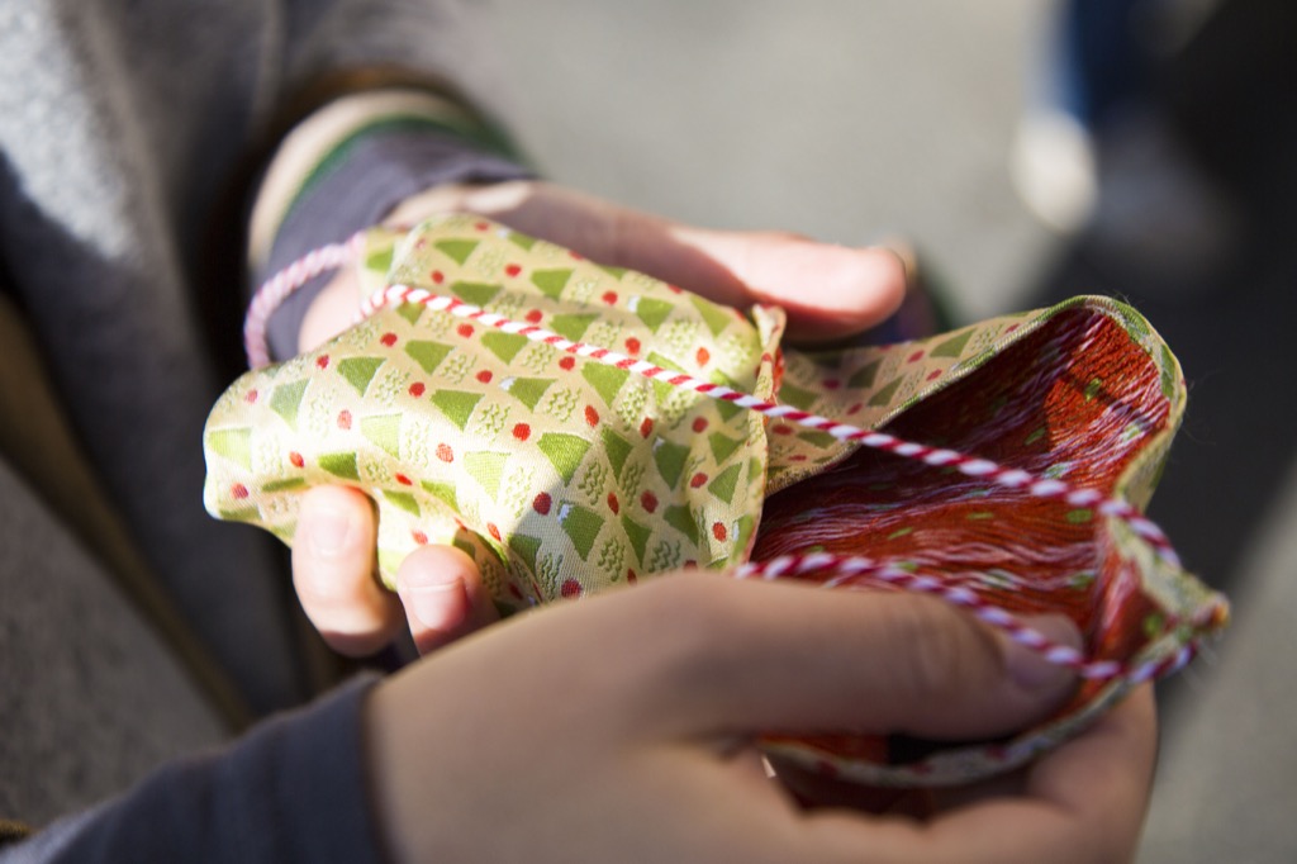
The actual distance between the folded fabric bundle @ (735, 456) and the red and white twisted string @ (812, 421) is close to 1.8 cm.
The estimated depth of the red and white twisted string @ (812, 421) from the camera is 25.9 cm.
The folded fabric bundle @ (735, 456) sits 26.6 cm from the camera.
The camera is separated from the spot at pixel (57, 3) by 29.0 cm.
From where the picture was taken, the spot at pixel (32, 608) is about 29.3 cm away.
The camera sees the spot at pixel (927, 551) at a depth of 25.1 cm.
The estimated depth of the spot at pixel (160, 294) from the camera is 33.5 cm.
